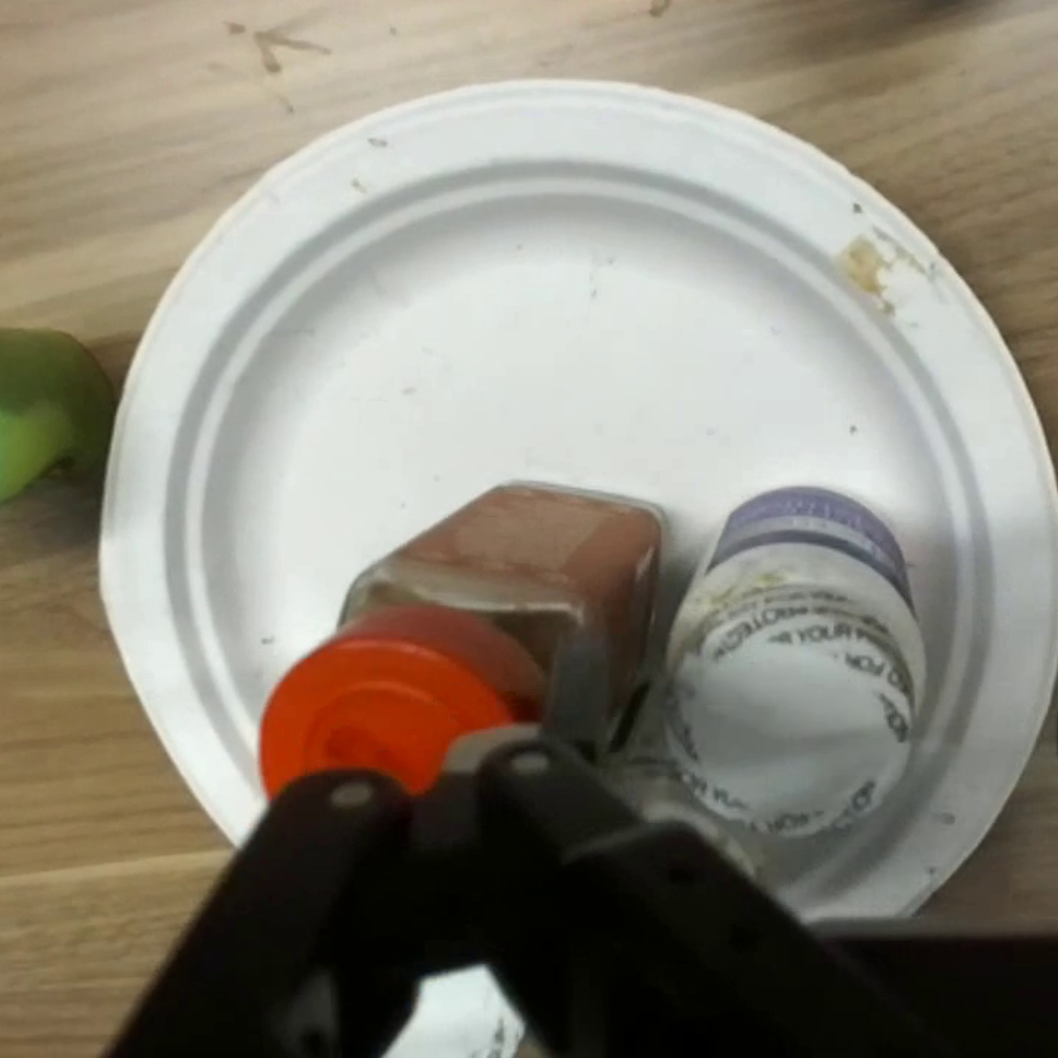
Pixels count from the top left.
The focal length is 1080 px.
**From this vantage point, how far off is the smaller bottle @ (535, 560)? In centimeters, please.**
19.6 centimeters

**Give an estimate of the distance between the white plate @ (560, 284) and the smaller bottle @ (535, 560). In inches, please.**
3.0 inches

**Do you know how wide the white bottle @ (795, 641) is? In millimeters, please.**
40 millimeters

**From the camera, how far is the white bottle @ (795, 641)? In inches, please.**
6.5 inches

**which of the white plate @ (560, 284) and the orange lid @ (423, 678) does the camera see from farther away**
the white plate

